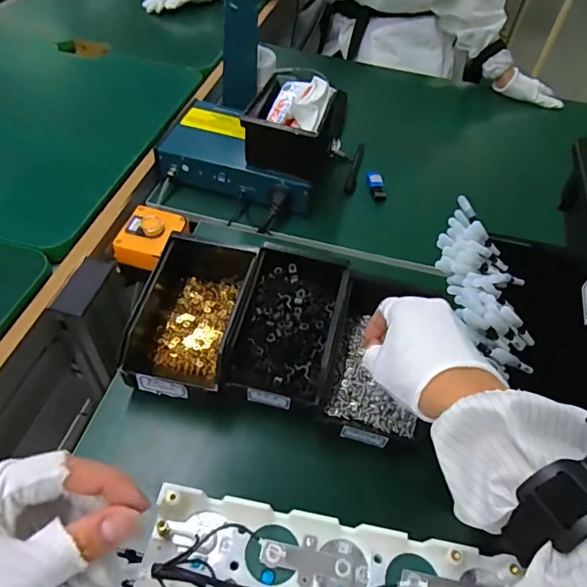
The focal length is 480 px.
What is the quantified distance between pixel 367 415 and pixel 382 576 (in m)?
0.19

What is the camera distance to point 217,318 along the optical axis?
55.6 centimetres

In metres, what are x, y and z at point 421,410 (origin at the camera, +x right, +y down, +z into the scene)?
(0.089, 0.081, 0.334)

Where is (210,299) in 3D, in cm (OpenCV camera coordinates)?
(-9.8, 0.7, 57.1)

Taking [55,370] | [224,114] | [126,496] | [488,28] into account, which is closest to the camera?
[126,496]

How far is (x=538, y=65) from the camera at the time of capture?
175.8 cm

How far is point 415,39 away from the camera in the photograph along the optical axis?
3.451ft

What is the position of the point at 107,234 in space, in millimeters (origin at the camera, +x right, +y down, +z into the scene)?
(-233, -74, 602)

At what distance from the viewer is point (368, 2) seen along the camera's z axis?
3.417 ft

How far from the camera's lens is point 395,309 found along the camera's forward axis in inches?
15.12

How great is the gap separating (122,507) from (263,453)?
0.858ft

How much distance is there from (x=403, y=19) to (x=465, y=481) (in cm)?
106.5

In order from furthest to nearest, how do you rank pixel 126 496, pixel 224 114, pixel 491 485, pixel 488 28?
pixel 488 28 → pixel 224 114 → pixel 491 485 → pixel 126 496

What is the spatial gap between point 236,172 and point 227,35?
0.766 feet

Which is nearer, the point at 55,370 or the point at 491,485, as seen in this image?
the point at 491,485

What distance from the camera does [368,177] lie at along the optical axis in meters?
0.75

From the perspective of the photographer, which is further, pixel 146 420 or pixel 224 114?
pixel 224 114

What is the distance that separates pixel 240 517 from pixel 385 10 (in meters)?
1.08

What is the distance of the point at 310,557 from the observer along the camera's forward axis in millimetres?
288

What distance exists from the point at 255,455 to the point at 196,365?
0.11 metres

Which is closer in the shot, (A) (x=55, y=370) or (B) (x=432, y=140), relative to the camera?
(A) (x=55, y=370)

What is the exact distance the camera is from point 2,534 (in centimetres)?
20.9

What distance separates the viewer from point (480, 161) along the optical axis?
1.07 m
